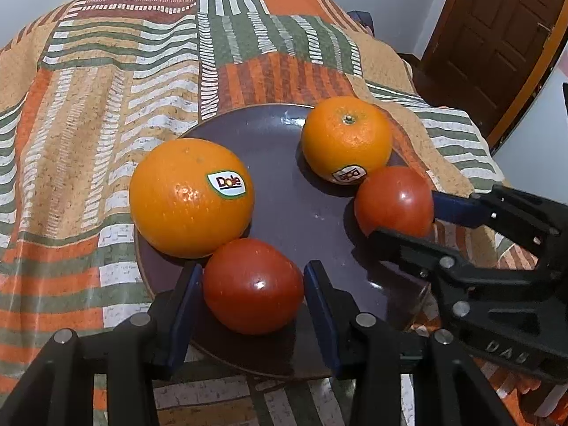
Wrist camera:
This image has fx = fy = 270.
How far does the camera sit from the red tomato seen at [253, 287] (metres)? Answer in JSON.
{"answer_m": 0.106}

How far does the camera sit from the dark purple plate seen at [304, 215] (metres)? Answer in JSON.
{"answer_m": 0.173}

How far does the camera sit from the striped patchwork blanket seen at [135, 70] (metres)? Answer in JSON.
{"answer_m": 0.253}

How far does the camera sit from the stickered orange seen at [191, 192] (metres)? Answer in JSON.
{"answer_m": 0.118}

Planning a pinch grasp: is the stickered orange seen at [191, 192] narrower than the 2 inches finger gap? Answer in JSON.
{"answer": false}

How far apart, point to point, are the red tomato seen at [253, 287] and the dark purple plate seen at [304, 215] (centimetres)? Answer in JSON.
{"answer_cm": 7.9}

